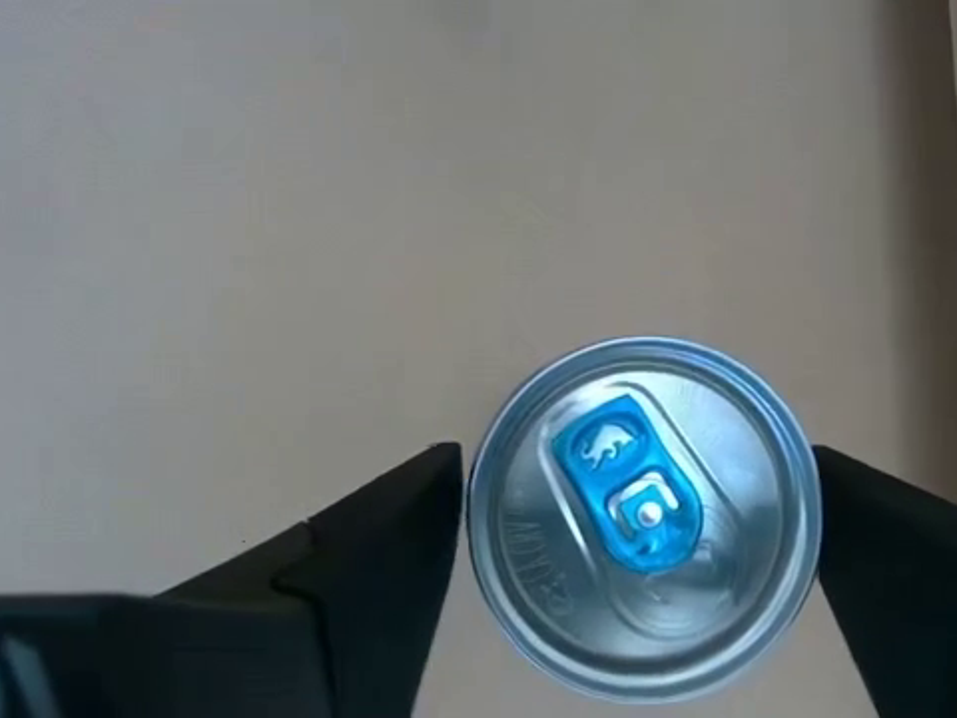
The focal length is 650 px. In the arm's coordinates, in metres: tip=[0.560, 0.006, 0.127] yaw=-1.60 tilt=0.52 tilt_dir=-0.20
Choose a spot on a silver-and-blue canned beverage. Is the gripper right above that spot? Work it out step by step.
Silver-and-blue canned beverage: at (646, 491)
Where the gripper would land: (635, 472)
Gap right in the image ≈ -0.002 m
Gap up in the image ≈ -0.002 m
Image right, in the arm's axes = (cos(yaw), sin(yaw)) = (cos(-1.60), sin(-1.60)) = (-0.029, -1.000)
Image up, in the arm's axes = (-sin(yaw), cos(yaw)) = (1.000, -0.029)
Move = gap right × image right + gap up × image up = -0.002 × (-0.029, -1.000) + (-0.002) × (1.000, -0.029) = (-0.002, 0.002) m
New position = tip + move = (0.560, 0.006) + (-0.002, 0.002) = (0.558, 0.008) m
Length of the move = √((-0.002)² + 0.002²) = 0.003 m
Lined up (within 0.02 m)? 0.003 < 0.02, so yes
